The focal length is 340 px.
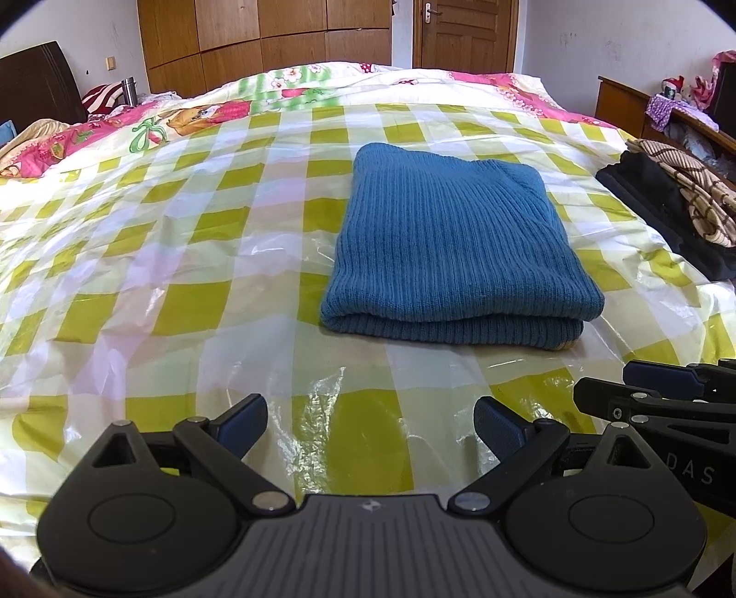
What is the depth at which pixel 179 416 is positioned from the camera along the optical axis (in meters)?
0.161

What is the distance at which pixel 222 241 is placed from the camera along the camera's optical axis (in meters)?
0.285

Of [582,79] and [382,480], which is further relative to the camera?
[582,79]

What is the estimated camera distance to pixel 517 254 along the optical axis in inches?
8.48

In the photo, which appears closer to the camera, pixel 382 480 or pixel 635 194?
pixel 382 480

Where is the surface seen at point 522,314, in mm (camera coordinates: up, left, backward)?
(4, -95, -202)

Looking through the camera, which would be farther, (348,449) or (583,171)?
(583,171)

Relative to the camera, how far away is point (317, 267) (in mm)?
260

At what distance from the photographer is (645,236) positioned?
297mm

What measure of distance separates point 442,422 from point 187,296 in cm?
20.2

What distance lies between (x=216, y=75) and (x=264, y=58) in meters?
0.342

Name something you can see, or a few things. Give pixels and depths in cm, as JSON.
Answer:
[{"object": "wooden wardrobe", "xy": [275, 41], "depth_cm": 158.8}, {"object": "blue ribbed knit sweater", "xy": [455, 243], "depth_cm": 22.4}, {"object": "pink floral quilt", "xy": [207, 110], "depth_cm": 57.8}, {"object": "green-and-white checked plastic sheet", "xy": [183, 257], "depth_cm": 26.9}]

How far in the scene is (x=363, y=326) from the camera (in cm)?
21.4

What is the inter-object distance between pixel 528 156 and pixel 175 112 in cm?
71.5

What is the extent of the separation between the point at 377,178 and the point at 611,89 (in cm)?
159.5

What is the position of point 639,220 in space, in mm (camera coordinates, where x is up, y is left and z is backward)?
(126, -336, -319)

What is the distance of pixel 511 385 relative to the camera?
189 millimetres

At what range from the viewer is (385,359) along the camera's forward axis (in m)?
0.202
